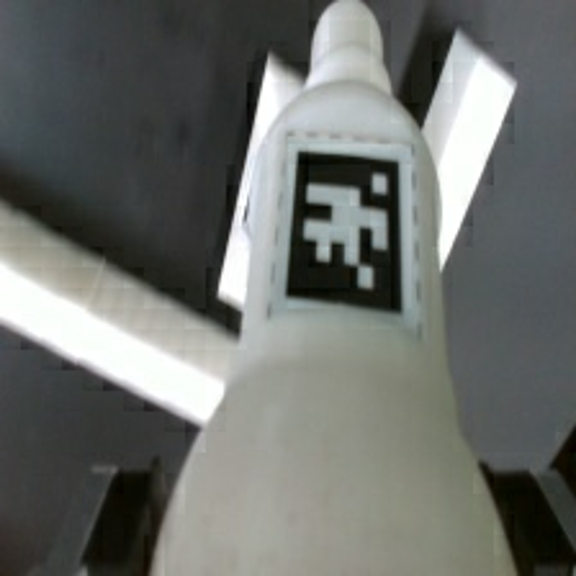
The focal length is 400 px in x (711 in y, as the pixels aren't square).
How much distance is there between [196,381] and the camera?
0.760 feet

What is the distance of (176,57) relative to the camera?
0.21 meters

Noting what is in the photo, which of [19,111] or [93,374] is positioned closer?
[19,111]

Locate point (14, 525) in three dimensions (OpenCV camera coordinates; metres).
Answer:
(-0.202, 0.099, 0.295)

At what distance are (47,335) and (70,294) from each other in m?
0.02

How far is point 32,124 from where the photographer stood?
0.703 feet

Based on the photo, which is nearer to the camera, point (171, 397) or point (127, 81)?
point (127, 81)

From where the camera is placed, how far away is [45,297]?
0.22m

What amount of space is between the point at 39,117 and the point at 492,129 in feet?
0.75

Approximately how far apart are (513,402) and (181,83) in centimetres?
24.0

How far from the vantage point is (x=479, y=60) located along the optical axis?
0.607ft

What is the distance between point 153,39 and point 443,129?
147mm

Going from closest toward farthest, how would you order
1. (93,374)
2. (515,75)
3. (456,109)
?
(456,109), (515,75), (93,374)

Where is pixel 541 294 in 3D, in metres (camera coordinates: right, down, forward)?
(0.154, 0.004, 0.252)

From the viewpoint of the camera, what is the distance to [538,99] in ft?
0.72

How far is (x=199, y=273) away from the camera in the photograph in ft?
0.79

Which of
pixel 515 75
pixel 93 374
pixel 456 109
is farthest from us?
pixel 93 374

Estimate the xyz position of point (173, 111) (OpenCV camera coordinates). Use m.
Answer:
(-0.063, -0.051, 0.215)

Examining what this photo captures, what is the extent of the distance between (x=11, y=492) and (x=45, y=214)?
0.437 ft

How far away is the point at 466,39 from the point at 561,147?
69 millimetres

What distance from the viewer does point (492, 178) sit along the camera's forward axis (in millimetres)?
230

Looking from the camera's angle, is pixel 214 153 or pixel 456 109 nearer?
pixel 456 109

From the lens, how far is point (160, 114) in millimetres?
215
